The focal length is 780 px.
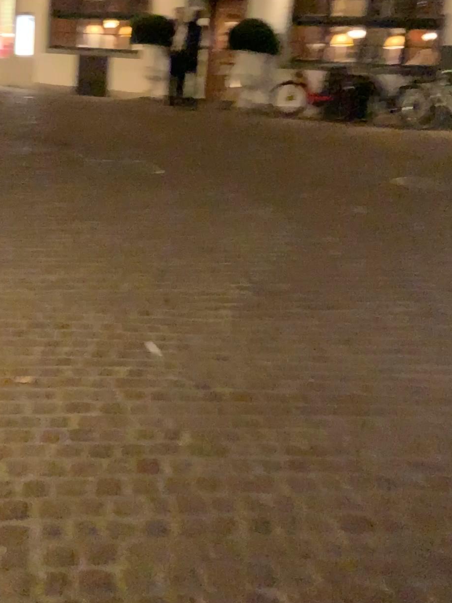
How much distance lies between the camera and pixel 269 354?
11.6 ft

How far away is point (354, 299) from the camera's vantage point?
4.43 metres

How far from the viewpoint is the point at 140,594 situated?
1.94 metres

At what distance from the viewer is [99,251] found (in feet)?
15.7

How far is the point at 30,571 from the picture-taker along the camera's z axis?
1987mm

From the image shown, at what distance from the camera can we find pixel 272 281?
15.1ft

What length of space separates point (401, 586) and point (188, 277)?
2.69m

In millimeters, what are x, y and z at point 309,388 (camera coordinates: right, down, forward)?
(349, 360, 3245)

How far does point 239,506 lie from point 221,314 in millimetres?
1708

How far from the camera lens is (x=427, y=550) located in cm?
223

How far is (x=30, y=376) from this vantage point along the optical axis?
3113mm

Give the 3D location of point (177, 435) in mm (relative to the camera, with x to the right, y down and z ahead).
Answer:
(-174, 478, 2769)

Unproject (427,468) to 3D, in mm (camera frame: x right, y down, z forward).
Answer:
(700, 581, 2691)

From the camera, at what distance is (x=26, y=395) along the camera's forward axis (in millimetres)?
2961
